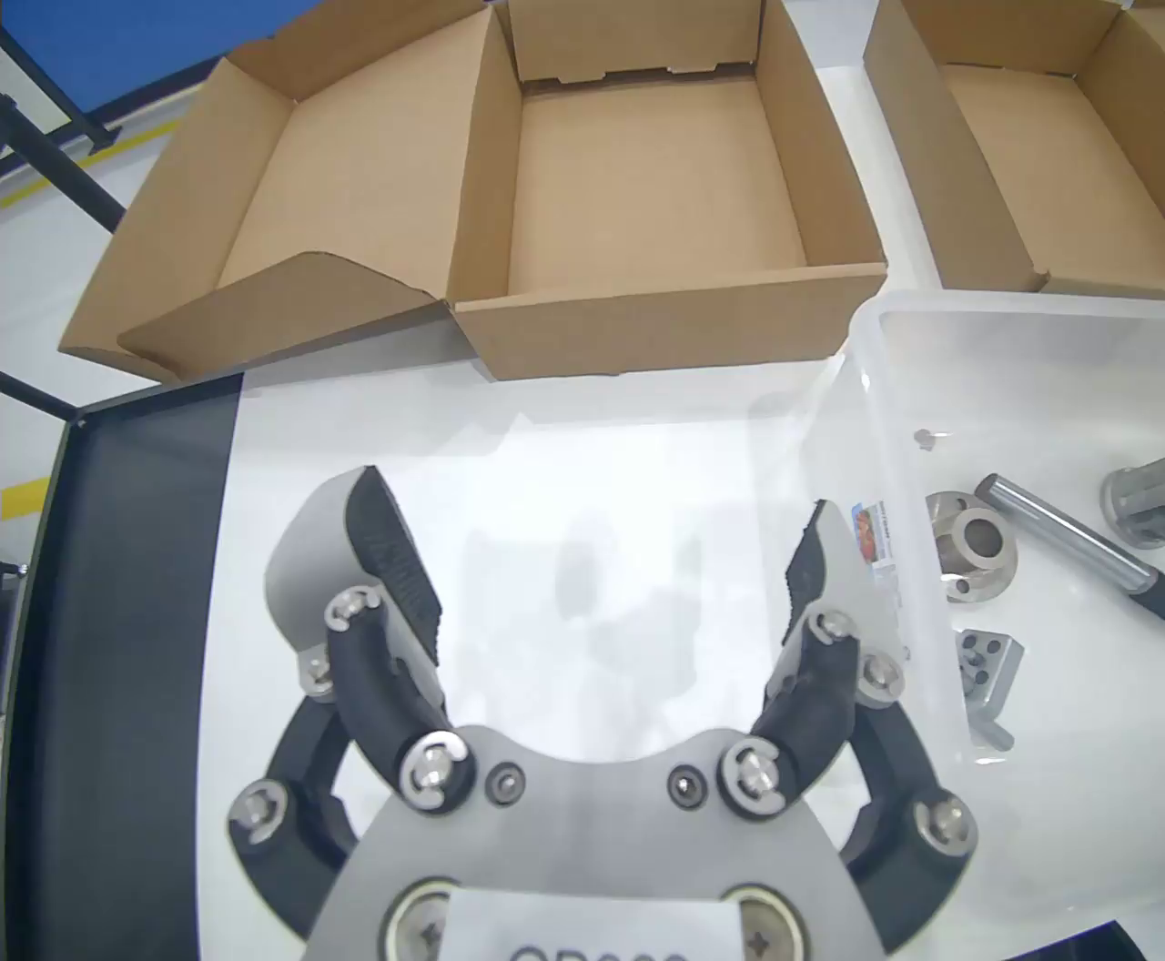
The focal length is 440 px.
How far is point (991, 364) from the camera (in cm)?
19.2
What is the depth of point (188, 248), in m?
0.288
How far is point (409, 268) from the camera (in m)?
0.228
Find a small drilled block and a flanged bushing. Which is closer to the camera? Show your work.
Small drilled block: pixel (987, 672), depth ≈ 18.1 cm
Flanged bushing: pixel (973, 545), depth ≈ 20.6 cm
Depths: 18.1 < 20.6
Answer: small drilled block
